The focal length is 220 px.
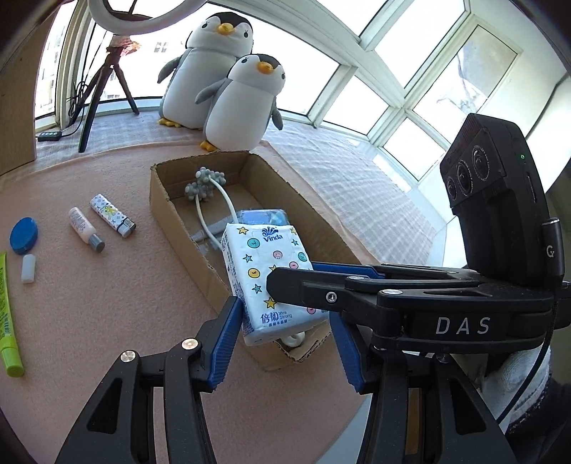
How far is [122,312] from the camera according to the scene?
0.535ft

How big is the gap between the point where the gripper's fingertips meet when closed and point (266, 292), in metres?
0.017

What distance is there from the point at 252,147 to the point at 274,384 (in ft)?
1.330

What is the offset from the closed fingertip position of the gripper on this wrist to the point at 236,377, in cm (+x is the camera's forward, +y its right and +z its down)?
(5.2, -4.9, 9.6)

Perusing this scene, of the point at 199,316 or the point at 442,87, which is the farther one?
the point at 442,87

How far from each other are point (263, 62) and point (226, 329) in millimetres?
390

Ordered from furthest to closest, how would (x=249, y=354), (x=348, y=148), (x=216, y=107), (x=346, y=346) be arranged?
1. (x=348, y=148)
2. (x=216, y=107)
3. (x=249, y=354)
4. (x=346, y=346)

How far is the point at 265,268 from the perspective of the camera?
12.9 centimetres

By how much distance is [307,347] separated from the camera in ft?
0.587

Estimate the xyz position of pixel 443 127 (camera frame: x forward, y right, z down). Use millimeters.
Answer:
(1038, 1047, -780)

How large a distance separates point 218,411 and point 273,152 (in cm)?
51.0

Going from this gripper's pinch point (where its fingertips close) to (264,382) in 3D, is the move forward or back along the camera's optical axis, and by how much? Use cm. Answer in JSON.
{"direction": "forward", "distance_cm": 6.0}

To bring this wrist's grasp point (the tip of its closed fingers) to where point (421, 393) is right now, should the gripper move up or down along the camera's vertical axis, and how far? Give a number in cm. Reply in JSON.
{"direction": "down", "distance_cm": 2.3}

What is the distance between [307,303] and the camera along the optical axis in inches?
4.05

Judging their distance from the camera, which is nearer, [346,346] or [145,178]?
[346,346]

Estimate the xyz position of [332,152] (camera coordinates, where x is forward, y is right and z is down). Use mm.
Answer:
(722, 162, -323)

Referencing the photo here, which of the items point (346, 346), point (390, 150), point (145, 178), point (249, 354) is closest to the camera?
point (346, 346)

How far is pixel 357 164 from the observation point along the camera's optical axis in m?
0.791

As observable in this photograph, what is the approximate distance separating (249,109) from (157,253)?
0.934ft

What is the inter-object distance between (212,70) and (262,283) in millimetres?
440

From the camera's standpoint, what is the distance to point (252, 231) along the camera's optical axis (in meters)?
0.141

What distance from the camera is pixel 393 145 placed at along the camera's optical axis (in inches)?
52.21

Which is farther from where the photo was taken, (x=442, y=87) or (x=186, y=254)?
(x=442, y=87)

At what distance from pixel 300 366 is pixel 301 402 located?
43 millimetres

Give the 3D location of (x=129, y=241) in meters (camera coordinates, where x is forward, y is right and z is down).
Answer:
(0.209, -0.182, -0.002)

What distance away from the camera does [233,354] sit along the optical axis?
197 mm

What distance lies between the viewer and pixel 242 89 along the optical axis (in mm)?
306
